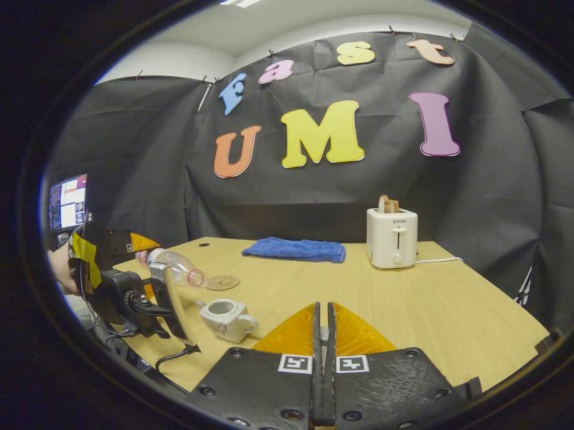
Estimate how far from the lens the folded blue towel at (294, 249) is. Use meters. About 0.647 m
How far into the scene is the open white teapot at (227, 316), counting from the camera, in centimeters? About 21.1 cm
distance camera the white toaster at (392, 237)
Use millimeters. About 415 mm
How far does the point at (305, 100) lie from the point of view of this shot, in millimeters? About 751 mm
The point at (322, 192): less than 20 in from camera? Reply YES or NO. NO
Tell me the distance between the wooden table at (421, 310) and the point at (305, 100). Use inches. About 38.5 in
